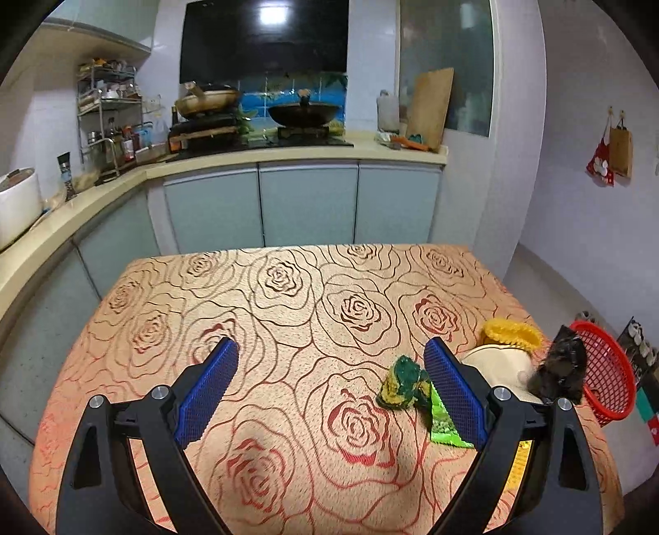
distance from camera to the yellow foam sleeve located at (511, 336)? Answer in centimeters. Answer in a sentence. In this image, the depth of the yellow foam sleeve located at (511, 336) is roughly 19.6 centimeters.
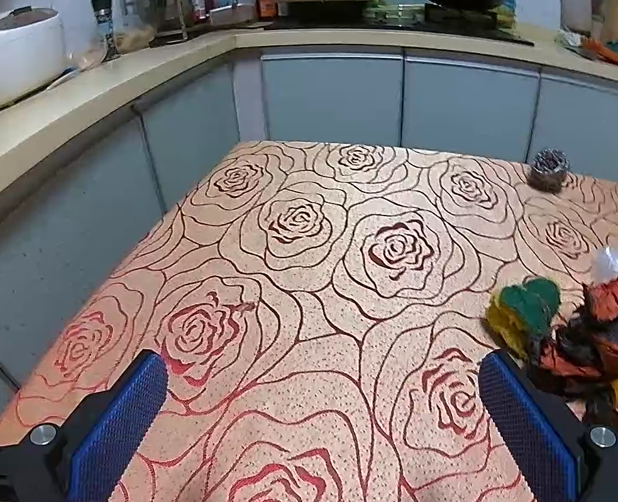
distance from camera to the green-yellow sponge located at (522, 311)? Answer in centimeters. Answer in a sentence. In this image, the depth of the green-yellow sponge located at (522, 311) is roughly 20.9 centimeters.
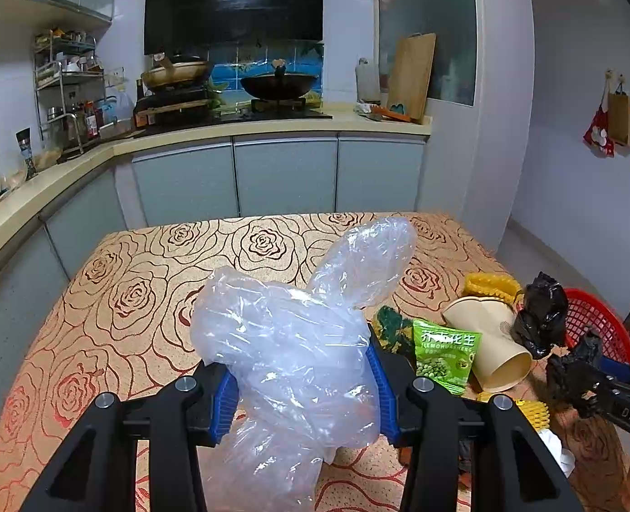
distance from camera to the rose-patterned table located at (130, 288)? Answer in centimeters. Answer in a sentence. In this image, the depth of the rose-patterned table located at (130, 288) is roughly 29.8 centimeters.
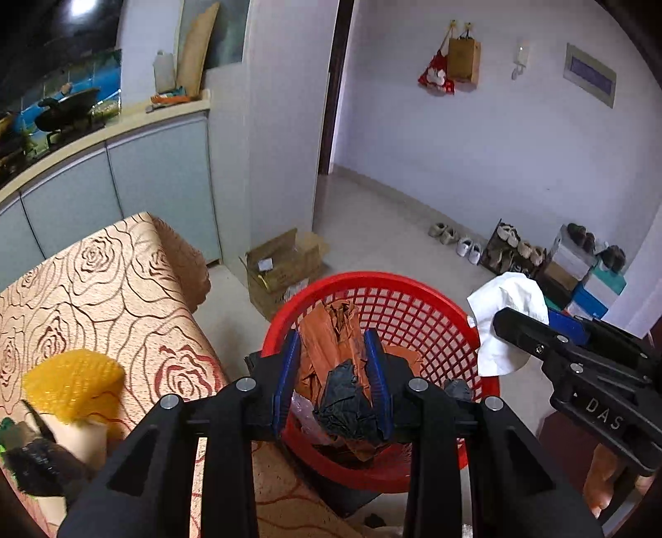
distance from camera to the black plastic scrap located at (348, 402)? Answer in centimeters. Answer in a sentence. In this image, the depth of the black plastic scrap located at (348, 402) is roughly 8.9 centimeters.
